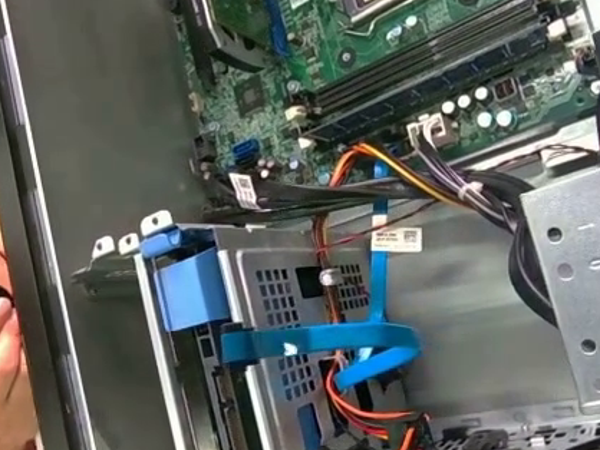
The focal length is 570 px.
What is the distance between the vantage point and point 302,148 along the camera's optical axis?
1.108ft

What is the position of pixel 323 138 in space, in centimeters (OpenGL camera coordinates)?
(1.4, 5.0, -33.7)

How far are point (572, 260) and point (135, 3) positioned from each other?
1.131ft

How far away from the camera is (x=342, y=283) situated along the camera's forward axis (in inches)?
11.41

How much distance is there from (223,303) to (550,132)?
0.616ft

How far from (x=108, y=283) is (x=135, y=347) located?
0.038m

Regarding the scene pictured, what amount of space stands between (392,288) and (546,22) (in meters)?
0.164

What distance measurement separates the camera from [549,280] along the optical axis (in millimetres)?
151

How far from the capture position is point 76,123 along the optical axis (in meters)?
0.312

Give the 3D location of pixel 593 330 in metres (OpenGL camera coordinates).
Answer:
(0.076, -0.027, -0.145)

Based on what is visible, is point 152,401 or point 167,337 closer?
point 167,337

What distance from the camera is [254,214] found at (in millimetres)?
306

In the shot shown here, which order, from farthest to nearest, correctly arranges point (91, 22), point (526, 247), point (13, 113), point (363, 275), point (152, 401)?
1. point (91, 22)
2. point (363, 275)
3. point (152, 401)
4. point (13, 113)
5. point (526, 247)

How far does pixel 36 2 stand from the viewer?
310mm

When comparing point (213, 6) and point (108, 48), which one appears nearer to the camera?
point (213, 6)

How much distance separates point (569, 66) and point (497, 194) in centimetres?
8.9

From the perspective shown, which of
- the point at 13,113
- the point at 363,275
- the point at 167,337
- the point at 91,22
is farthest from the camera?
the point at 91,22

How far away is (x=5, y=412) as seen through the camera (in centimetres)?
48.0

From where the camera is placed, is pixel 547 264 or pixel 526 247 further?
pixel 526 247

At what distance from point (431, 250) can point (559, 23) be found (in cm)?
13.4

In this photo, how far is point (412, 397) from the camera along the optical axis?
33.7 cm

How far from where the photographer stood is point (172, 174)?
369 millimetres

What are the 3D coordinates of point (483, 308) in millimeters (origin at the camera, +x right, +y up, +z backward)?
(104, -48, -320)
